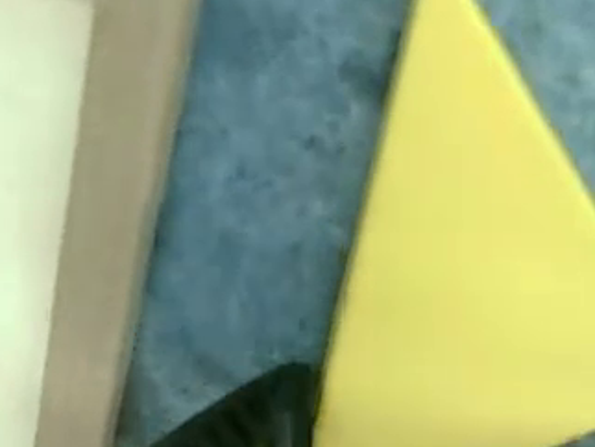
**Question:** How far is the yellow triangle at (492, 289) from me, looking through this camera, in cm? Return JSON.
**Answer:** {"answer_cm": 9.9}

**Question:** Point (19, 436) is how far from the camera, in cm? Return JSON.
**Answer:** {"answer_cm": 13.3}

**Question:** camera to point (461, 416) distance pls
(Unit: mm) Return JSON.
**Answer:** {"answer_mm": 107}

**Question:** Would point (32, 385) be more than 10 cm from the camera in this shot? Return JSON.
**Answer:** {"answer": true}

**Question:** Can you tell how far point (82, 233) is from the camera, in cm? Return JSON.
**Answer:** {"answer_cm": 10.5}

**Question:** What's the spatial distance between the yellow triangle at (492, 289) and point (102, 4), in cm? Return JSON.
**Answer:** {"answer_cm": 5.5}

